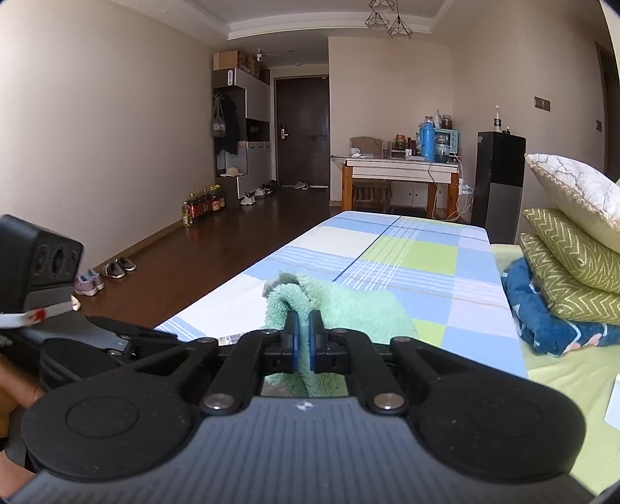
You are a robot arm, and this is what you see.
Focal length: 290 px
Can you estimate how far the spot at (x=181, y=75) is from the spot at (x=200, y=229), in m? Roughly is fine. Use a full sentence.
The spot at (x=200, y=229) and the spot at (x=181, y=75) are 1.8 metres apart.
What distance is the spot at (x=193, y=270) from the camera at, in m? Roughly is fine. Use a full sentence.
Relative to the camera, the spot at (x=193, y=270) sits at a depth of 2.0 metres.
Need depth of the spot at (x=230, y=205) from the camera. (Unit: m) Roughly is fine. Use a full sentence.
The range from the camera to the spot at (x=230, y=205) is 3.8 metres.
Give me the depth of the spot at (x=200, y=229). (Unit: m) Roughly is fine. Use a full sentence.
The distance between the lens and the spot at (x=200, y=229) is 3.0 metres.
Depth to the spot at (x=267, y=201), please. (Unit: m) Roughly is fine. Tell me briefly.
The scene depth at the spot at (x=267, y=201) is 4.1 metres.
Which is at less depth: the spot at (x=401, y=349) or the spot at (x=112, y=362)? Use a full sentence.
Measured from the camera, the closer of the spot at (x=401, y=349) and the spot at (x=112, y=362) is the spot at (x=401, y=349).
